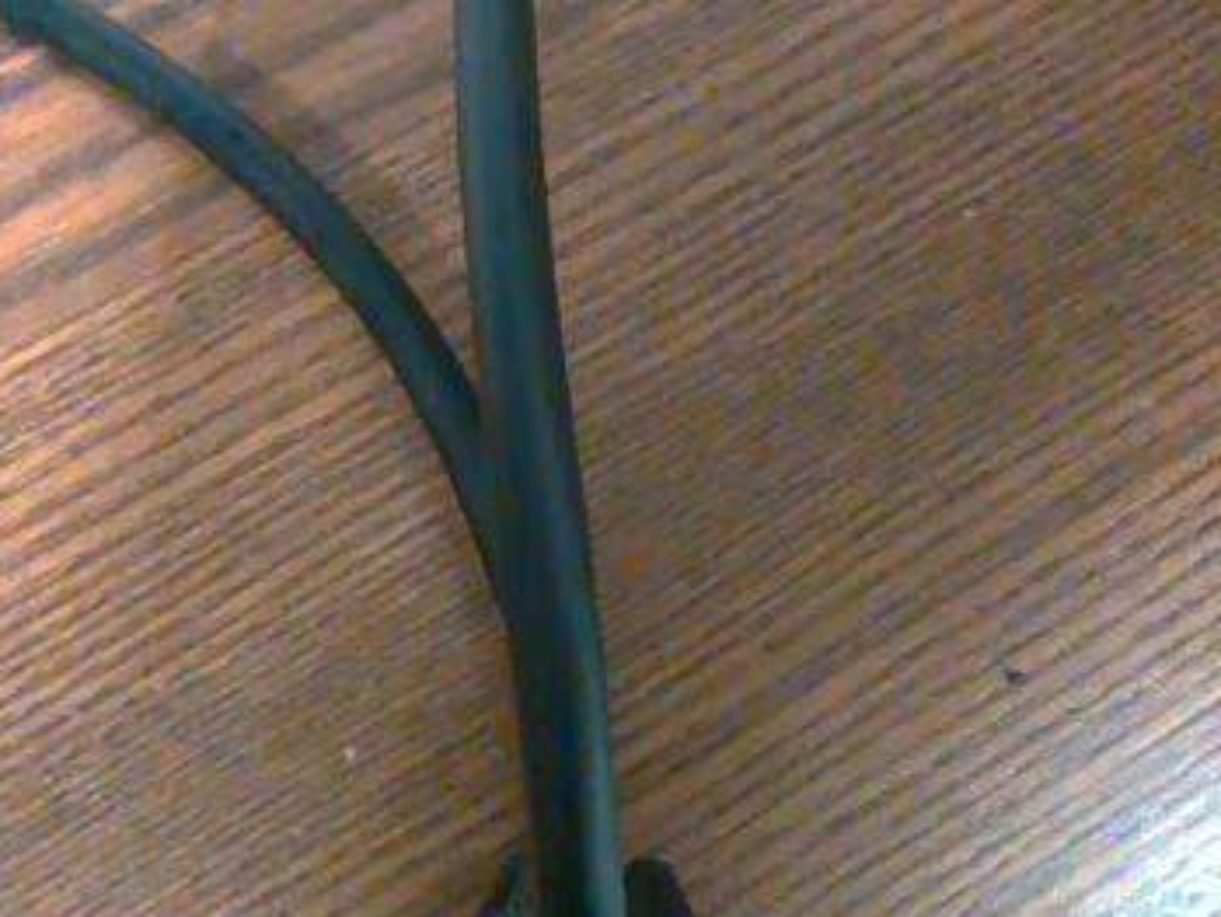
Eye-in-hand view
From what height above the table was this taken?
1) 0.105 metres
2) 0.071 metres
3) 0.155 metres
1) 0.105 metres
